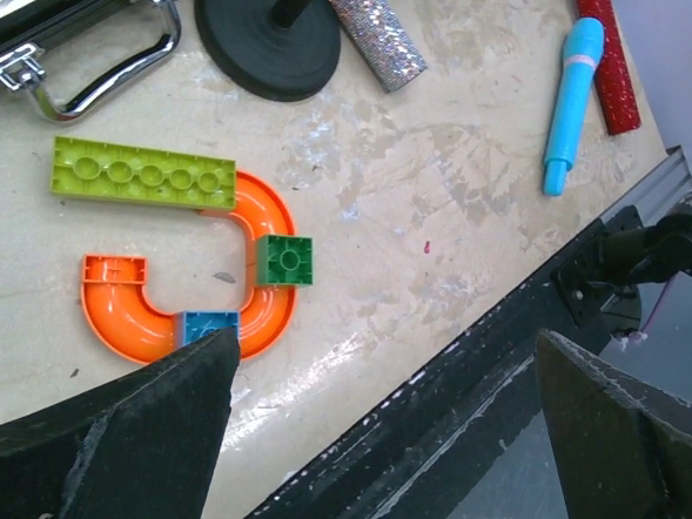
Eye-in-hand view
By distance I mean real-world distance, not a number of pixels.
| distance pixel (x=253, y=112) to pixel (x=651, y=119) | 61.2 cm. |
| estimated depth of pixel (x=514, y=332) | 47.4 cm. |
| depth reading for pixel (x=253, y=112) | 37.4 cm. |
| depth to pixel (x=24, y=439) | 7.7 cm. |
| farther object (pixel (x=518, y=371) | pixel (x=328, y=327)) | Pixel (x=518, y=371). |
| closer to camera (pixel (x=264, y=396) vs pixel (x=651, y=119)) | Pixel (x=264, y=396). |
